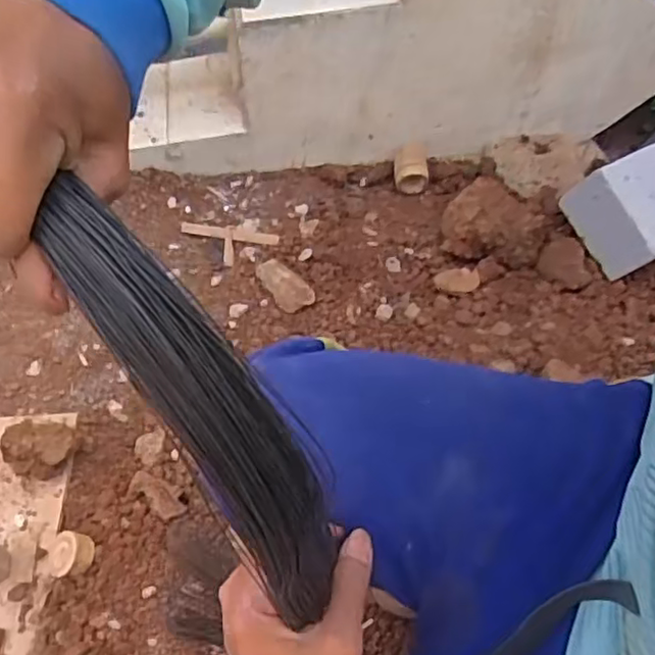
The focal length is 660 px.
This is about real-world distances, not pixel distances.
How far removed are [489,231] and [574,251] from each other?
0.130m

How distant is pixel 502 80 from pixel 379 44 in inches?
8.81

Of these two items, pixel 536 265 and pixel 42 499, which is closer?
pixel 42 499

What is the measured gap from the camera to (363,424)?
1.415ft

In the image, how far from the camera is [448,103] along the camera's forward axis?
1.149 metres

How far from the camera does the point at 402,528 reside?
43.7cm

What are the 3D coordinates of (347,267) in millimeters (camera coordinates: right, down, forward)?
(31, -95, 1081)

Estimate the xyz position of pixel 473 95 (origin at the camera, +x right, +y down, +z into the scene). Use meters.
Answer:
(0.240, -0.384, 1.141)

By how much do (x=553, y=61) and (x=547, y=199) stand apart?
217 mm

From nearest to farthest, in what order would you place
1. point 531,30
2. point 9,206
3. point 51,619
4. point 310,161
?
point 9,206 → point 51,619 → point 531,30 → point 310,161

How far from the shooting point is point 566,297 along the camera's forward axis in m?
1.020

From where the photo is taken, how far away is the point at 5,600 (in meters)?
0.774

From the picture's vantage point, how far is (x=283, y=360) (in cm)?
46.9

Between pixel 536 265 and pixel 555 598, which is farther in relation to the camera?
pixel 536 265

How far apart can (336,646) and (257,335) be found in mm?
707

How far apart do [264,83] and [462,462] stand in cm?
81.0

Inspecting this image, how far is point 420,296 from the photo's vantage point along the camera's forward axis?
1.032 metres

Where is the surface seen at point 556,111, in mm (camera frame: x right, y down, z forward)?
(386, -365, 1178)

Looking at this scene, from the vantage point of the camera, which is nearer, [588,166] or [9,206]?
[9,206]

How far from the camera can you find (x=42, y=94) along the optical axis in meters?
0.208

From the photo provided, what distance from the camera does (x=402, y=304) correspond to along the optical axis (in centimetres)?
103.3

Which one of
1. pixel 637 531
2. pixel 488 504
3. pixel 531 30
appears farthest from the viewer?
pixel 531 30

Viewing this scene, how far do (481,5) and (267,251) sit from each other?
48.0 cm
